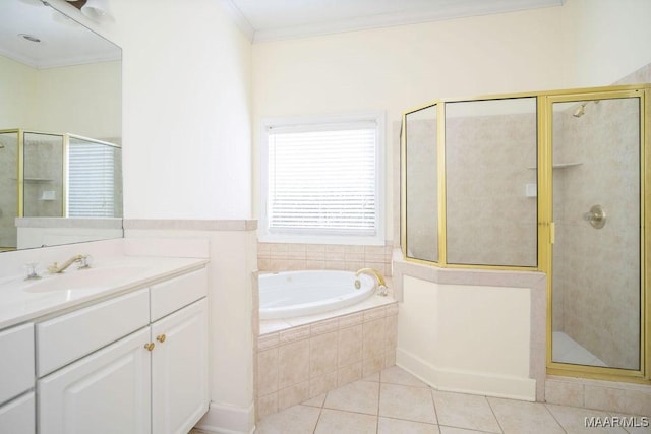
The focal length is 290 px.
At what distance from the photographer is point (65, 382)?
2.62 ft

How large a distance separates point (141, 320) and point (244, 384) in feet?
2.08

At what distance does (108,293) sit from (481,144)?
2292mm

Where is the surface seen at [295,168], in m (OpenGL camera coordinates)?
(-0.31, 0.50, -2.98)

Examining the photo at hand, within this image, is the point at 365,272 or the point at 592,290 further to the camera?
the point at 365,272

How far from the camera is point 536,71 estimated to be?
2516 millimetres

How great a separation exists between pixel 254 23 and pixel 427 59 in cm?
169

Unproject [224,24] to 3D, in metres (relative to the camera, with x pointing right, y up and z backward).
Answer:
(-0.88, 1.67, -2.51)

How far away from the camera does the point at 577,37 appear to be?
7.68 ft

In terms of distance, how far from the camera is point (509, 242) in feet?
6.29

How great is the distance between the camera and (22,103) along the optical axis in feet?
3.73

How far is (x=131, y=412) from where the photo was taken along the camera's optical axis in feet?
3.32

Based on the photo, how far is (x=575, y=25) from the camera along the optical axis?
2.35m

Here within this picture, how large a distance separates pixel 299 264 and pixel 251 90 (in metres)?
1.87

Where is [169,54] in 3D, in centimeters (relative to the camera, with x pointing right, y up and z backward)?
(-105, 109, -195)

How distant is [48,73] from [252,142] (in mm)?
1847

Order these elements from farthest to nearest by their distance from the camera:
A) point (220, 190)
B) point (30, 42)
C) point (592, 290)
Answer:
1. point (220, 190)
2. point (592, 290)
3. point (30, 42)

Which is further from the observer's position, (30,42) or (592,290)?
(592,290)

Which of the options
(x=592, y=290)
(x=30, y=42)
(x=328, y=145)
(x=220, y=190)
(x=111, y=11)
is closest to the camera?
(x=30, y=42)

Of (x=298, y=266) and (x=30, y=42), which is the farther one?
(x=298, y=266)

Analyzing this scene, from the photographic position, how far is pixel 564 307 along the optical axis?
1807 mm

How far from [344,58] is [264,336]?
2578 mm

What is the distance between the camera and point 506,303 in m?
1.76
